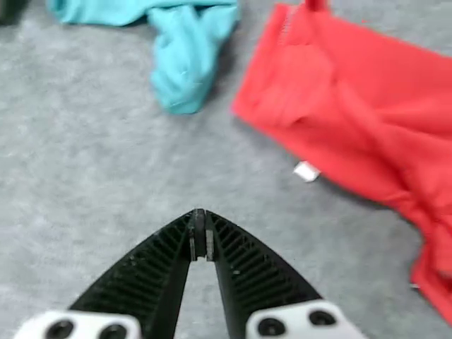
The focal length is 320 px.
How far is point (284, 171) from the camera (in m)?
0.246
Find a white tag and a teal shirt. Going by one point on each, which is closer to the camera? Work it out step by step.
White tag: at (305, 171), depth ~ 24.6 cm
Teal shirt: at (187, 57), depth ~ 20.1 cm
Comparison: 20.1 < 24.6
Answer: teal shirt
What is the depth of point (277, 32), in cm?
24.3
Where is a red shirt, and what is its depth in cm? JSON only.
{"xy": [353, 106], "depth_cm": 22.4}
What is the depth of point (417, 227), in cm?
24.8
